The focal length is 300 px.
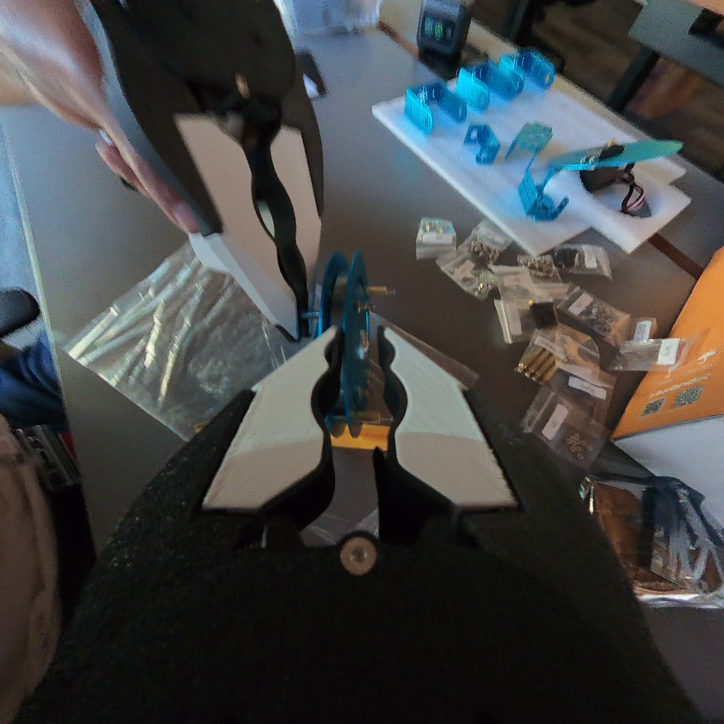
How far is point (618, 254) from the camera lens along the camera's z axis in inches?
13.00

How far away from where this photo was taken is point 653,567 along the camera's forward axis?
0.190m

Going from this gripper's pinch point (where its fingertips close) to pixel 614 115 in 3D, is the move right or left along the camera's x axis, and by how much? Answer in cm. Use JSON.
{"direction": "right", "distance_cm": 37.1}

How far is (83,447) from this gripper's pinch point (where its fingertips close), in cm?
23.4

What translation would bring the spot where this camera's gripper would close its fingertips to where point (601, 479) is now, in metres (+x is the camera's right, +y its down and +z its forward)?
(0.170, 0.098, 0.062)

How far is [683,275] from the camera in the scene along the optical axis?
322 millimetres

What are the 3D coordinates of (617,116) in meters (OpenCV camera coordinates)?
(0.373, -0.359, 0.444)

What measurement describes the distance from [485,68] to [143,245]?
20.66 inches

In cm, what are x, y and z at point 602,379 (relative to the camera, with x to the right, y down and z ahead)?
(20.9, 1.5, 26.5)

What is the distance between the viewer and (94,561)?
300 millimetres

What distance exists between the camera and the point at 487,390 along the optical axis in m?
0.259

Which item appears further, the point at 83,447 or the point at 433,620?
the point at 83,447

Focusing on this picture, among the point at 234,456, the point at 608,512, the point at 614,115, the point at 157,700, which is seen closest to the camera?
the point at 157,700

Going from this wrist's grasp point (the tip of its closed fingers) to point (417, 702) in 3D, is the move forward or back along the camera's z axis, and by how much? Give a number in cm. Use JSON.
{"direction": "back", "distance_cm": 11.5}

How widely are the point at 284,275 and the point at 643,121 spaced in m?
2.694

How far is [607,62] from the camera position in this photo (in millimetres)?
2106

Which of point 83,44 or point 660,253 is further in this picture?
point 660,253

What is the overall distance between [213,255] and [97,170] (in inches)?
13.56

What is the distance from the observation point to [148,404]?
0.796 ft

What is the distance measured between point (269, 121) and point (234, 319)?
0.170 m

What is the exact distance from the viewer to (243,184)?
0.131 meters

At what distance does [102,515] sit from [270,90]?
275mm

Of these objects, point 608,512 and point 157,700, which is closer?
point 157,700

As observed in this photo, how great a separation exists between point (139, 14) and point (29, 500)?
0.385 meters

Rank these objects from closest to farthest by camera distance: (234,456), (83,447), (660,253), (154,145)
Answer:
(234,456) → (154,145) → (83,447) → (660,253)

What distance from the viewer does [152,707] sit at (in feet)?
0.122

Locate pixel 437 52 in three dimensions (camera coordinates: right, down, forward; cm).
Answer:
(12.6, -51.6, 50.6)
